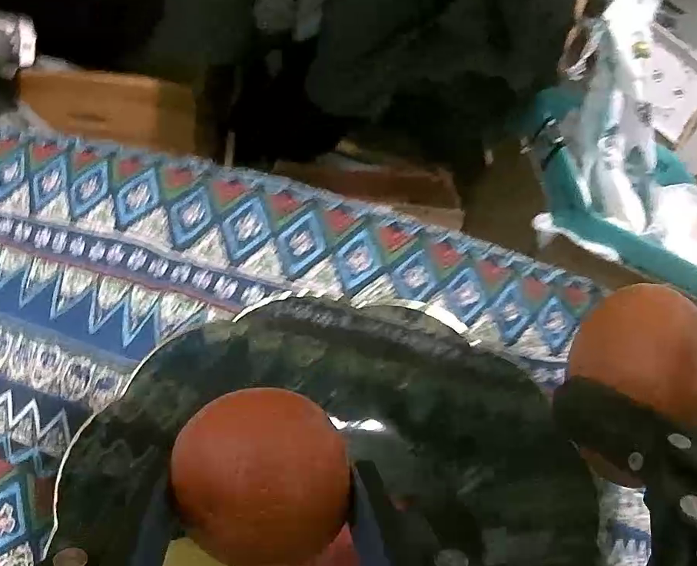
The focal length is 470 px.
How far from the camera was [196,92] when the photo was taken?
628 millimetres

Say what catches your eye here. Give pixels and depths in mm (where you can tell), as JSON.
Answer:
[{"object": "patterned cloth", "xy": [77, 275], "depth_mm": 244}, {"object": "dark glass plate", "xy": [453, 384]}]

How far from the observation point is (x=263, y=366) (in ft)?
0.755

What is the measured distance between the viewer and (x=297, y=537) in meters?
0.094

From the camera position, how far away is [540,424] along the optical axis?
0.213 meters

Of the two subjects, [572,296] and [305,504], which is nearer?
[305,504]

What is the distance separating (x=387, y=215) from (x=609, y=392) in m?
0.211

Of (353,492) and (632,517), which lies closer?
(353,492)

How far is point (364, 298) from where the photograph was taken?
0.282 metres

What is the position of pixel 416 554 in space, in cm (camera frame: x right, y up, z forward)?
(1.5, -4.9, 7.7)

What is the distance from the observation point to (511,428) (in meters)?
0.218

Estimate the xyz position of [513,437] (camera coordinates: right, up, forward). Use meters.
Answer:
(0.085, -0.073, 0.217)

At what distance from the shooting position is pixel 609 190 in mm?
522

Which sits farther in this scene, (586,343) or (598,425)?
(586,343)

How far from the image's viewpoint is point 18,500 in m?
0.167

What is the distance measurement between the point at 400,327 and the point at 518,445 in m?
0.084

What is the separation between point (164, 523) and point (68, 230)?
23.2cm

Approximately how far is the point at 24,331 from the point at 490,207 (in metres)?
0.582
